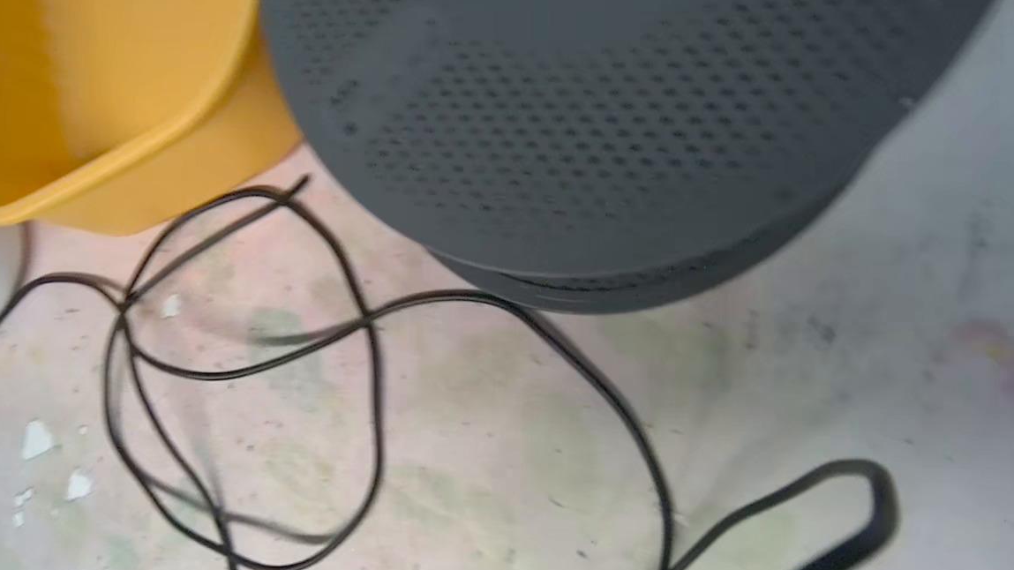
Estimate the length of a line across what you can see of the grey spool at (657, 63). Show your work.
True size ≈ 17.2 cm
Endpoints: (274, 63), (950, 63)
Size in the image = 950 - 274 = 676 px
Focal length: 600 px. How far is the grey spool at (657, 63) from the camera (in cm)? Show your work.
Distance from the camera = focal length · true size / size in the image = 600 · 17.2 / 676 = 15.3 cm
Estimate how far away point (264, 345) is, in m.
0.258
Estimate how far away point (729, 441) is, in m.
0.199
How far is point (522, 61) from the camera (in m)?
0.159
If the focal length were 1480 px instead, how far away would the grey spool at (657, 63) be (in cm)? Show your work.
Distance from the camera = focal length · true size / size in the image = 1480 · 17.2 / 676 = 37.7 cm
